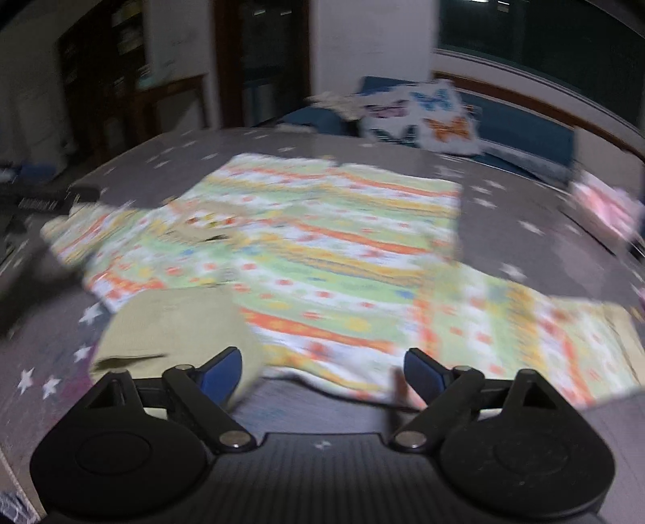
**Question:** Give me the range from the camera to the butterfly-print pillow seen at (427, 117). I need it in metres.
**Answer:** 1.283 m.

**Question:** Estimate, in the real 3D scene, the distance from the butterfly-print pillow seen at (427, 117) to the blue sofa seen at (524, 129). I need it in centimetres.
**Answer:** 67.2 cm.

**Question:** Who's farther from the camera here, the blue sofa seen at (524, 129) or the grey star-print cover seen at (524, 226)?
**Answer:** The blue sofa.

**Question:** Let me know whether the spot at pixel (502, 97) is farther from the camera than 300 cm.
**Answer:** No.

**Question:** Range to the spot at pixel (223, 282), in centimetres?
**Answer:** 22.9 cm.

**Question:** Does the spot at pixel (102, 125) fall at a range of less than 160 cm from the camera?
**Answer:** No.

